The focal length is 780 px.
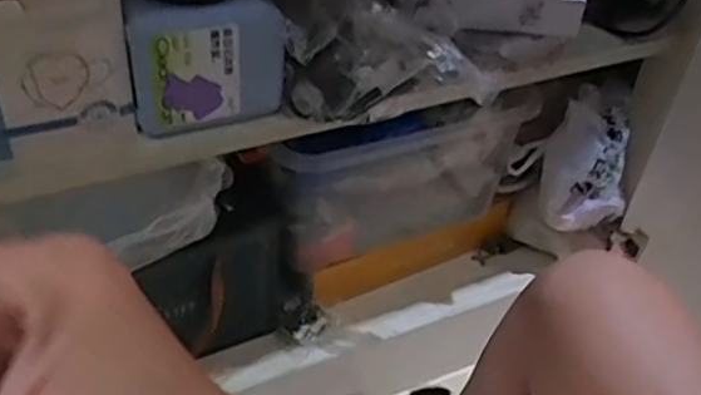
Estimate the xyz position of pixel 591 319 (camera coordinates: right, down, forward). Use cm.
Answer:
(18.7, 9.5, 60.4)

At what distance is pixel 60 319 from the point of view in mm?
159

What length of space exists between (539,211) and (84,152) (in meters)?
0.601

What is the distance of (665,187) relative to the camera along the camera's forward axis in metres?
0.991

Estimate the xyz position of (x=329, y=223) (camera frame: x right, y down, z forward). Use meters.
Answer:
(-0.024, 0.030, 0.876)

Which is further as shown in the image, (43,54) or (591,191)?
(591,191)

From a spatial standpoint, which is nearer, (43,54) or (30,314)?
(30,314)

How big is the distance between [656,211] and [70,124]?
0.767 m

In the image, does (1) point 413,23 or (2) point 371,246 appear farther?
(2) point 371,246

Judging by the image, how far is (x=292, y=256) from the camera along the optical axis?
891 mm

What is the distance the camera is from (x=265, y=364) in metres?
0.870

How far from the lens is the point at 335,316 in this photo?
2.993 feet

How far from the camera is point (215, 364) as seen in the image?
0.853 m

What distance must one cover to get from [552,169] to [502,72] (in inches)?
9.53

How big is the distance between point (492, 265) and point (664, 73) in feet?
1.051

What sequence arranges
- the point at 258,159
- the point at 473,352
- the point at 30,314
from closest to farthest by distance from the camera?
the point at 30,314 → the point at 258,159 → the point at 473,352

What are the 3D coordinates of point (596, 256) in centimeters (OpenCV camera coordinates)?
(18.0, 4.3, 57.0)

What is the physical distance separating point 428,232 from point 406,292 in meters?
0.083

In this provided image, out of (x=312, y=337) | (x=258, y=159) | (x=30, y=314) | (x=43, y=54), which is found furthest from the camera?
(x=312, y=337)

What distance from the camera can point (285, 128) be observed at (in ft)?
2.235

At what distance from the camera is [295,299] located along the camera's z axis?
2.985 ft

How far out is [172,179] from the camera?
2.212 ft

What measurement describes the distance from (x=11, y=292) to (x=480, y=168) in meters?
0.833
